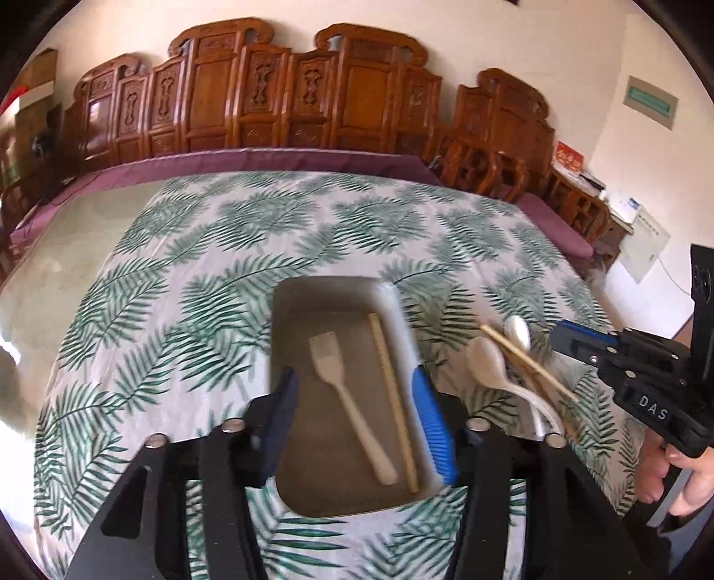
**Question:** If I'm looking through this camera, how far away is the spot at (298, 412)? No need to be exact.
**Answer:** approx. 0.22 m

**Question:** Please verify whether the lens is less than 0.7 m from the spot at (193, 229).
**Answer:** yes

**Question:** How far away from the viewer does the spot at (470, 149) sit? No need to be exact.
**Answer:** approx. 0.79 m

**Question:** Between the spot at (538, 155) and the spot at (470, 149), what's the distance? No need to be exact.
**Answer:** approx. 0.81 m

**Question:** Next, the distance between the spot at (485, 358) and the spot at (478, 238). No need to be exact.
**Answer:** approx. 0.30 m

**Question:** How far from the camera would you say the spot at (478, 238) is? No need to be exact.
**Answer:** approx. 0.49 m

